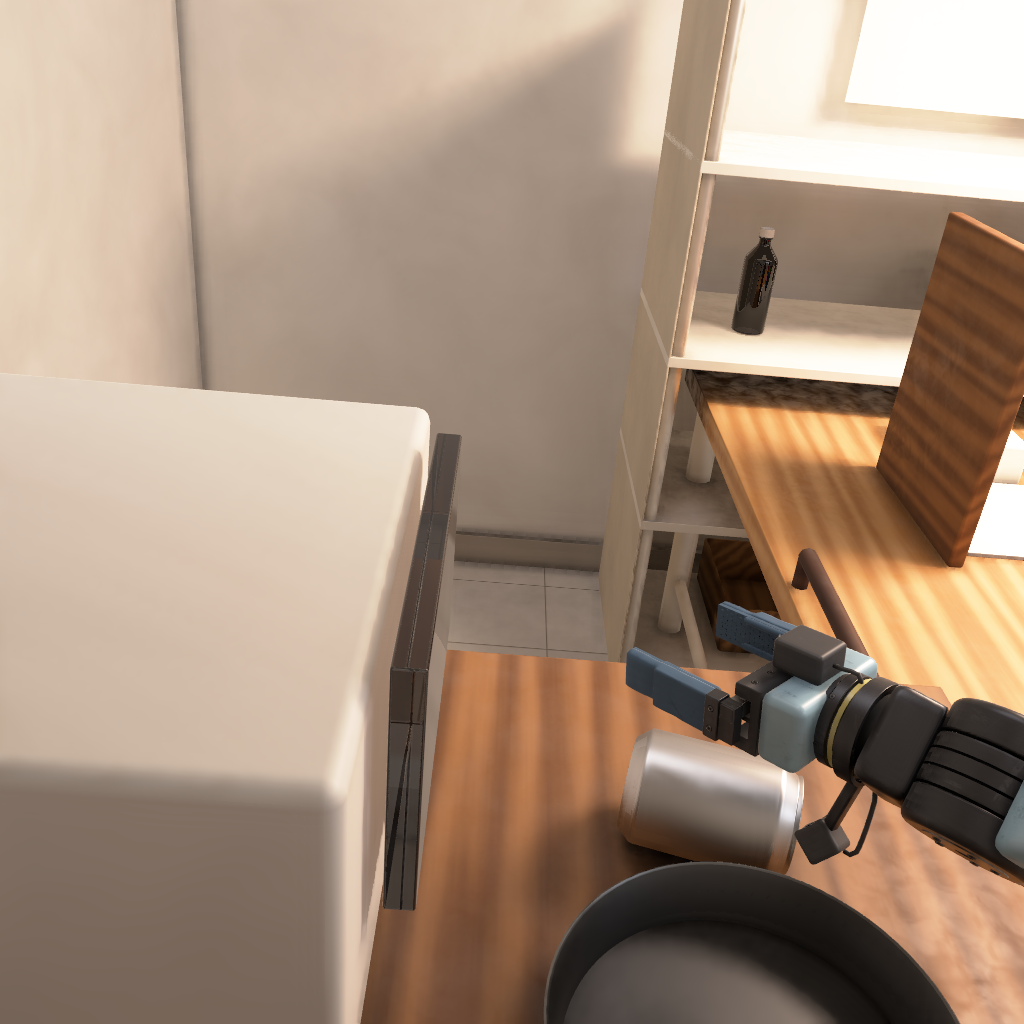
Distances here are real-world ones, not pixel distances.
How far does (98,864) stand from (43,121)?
1544 millimetres

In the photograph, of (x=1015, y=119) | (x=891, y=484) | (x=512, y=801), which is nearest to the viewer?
(x=512, y=801)

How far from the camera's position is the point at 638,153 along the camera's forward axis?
234.1 centimetres

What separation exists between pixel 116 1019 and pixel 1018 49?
2474mm

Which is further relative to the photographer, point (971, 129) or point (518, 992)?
point (971, 129)

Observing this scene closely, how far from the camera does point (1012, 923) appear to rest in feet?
2.43

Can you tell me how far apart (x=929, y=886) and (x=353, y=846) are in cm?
50.6

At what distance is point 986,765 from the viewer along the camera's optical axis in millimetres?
539

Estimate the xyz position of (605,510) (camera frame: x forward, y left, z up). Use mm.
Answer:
(2799, -267, 4)

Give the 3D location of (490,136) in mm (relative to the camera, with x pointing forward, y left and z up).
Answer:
(2327, 51, 892)

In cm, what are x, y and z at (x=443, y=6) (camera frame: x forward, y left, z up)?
(219.9, 15.4, 113.4)

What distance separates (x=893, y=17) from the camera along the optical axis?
7.000 ft

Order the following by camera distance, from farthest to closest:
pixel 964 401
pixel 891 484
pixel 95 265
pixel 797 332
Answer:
pixel 797 332
pixel 95 265
pixel 891 484
pixel 964 401

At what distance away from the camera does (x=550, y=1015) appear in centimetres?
59.6

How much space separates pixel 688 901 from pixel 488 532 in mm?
2151

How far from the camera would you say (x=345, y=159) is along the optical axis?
7.730ft

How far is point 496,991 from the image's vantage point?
65.4 cm

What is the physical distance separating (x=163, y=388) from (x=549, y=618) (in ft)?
6.25

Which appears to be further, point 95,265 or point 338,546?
point 95,265

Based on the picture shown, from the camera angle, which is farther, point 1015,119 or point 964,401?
point 1015,119

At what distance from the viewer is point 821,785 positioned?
85.5 centimetres

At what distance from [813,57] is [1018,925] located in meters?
2.04

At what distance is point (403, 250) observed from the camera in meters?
2.46
